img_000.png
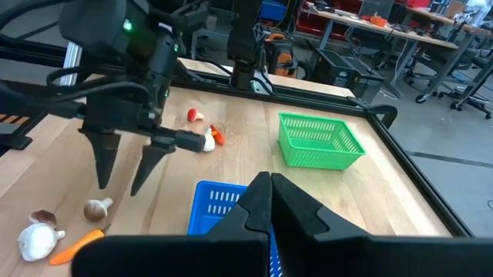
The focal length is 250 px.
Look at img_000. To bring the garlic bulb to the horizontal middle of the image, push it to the right.
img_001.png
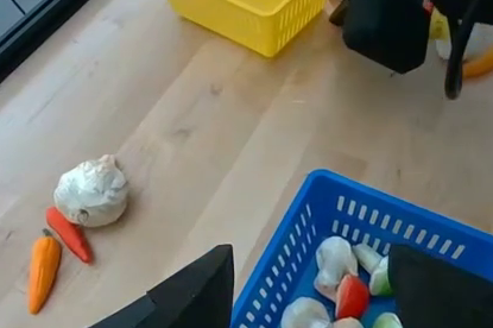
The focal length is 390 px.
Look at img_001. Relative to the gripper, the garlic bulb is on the left.
